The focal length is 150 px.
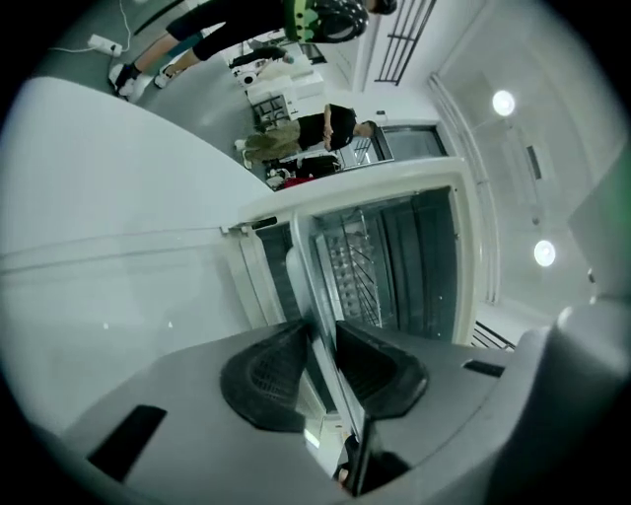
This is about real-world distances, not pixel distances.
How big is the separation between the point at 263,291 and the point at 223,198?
0.11 meters

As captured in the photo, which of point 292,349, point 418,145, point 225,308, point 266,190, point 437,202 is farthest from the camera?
point 418,145

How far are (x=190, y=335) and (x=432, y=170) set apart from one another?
0.24m

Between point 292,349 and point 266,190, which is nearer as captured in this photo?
point 292,349

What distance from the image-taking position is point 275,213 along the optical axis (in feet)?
0.44

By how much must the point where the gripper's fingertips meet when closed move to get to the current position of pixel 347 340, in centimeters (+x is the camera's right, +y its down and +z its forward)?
(0.9, 0.1, -2.9)

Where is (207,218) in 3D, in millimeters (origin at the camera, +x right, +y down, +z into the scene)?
(-99, -29, 113)

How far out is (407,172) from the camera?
11.6cm

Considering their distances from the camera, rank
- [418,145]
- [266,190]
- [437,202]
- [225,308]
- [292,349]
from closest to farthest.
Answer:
1. [292,349]
2. [225,308]
3. [437,202]
4. [266,190]
5. [418,145]

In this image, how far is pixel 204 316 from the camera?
88 mm

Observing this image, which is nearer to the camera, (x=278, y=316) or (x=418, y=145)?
(x=278, y=316)

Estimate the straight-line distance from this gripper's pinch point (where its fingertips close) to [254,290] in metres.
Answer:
0.07

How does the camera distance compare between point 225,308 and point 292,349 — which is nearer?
point 292,349

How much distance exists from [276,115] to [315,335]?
3732 millimetres

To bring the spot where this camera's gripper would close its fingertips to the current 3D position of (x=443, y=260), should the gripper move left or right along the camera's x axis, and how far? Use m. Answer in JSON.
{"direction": "right", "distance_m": 0.147}

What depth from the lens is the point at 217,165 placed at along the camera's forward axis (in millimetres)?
137

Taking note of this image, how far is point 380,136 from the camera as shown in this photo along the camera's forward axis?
106.38 inches

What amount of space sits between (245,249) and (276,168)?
10.153ft

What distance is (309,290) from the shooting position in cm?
9.1

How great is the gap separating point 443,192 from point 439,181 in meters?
0.02

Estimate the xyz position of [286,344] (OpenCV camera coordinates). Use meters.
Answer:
(-0.018, 0.051, 0.072)

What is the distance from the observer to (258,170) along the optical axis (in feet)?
7.44

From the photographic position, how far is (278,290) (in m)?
0.16

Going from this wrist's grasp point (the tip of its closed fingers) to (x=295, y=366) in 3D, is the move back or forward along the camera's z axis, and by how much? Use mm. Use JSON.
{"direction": "back", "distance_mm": 28}

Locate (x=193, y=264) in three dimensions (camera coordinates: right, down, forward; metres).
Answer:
(-0.092, 0.011, 0.091)

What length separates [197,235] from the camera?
0.326 feet

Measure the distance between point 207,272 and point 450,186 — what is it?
0.24m
